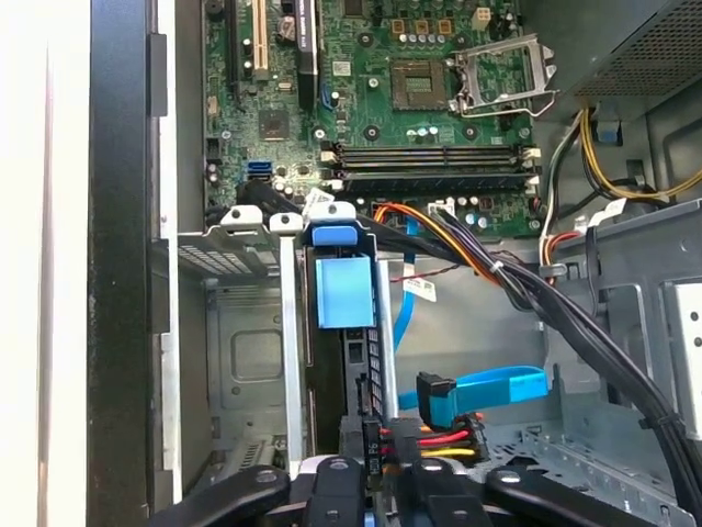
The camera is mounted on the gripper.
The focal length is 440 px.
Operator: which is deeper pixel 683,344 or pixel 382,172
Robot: pixel 382,172
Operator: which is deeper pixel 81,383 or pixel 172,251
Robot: pixel 81,383
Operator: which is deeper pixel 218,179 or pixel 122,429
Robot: pixel 218,179
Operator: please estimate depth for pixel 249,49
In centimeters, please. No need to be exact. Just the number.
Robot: 31
